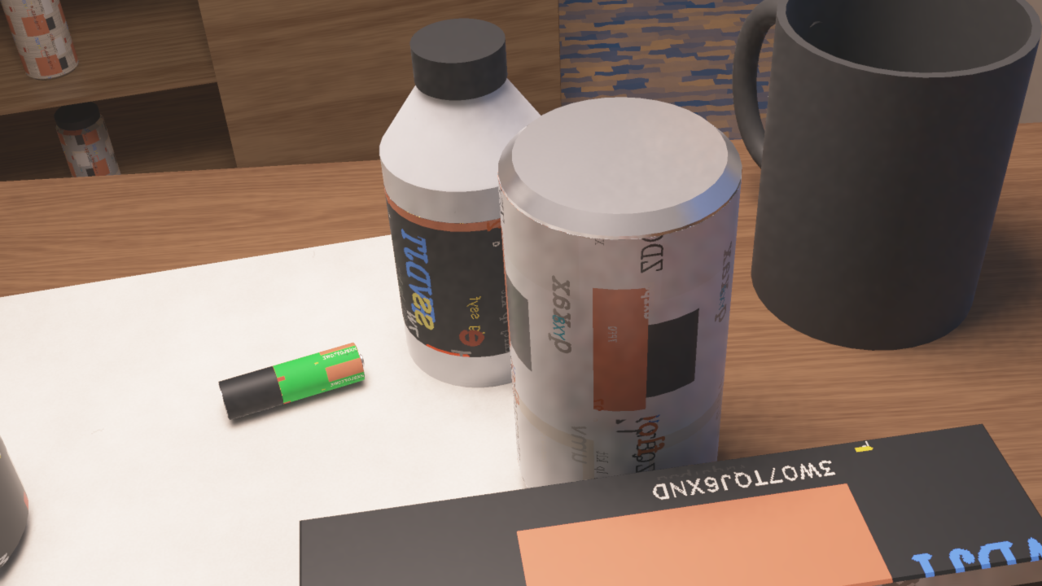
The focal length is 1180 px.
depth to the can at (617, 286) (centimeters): 30.5
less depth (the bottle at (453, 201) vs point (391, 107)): bottle at (453, 201)
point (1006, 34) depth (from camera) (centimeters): 40.8
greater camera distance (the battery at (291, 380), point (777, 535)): battery at (291, 380)
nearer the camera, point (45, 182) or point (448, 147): point (448, 147)
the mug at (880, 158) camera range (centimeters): 38.3
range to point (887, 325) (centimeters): 42.5
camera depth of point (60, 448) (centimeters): 41.1
